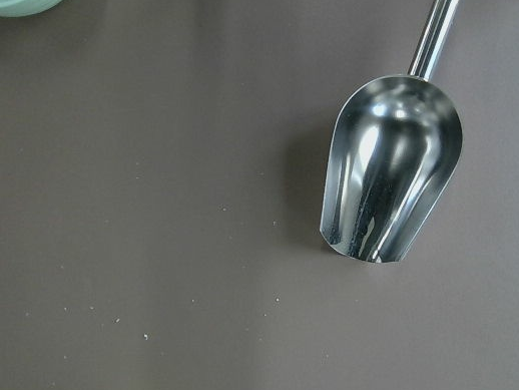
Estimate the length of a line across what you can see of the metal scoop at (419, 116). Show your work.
True span: about 8.5 cm
Opposite edges: (347, 102), (460, 124)
Span in the image = sqrt((460 - 347)^2 + (124 - 102)^2) = 115 px
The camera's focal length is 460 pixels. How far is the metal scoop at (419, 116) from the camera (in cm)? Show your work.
Depth = focal length * true span / span in the image = 460 * 8.5 / 115 = 34.0 cm
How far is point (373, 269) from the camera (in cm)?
38.1
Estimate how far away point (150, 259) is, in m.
0.38
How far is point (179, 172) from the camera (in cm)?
38.6
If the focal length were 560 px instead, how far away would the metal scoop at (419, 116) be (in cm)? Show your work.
Depth = focal length * true span / span in the image = 560 * 8.5 / 115 = 41.4 cm
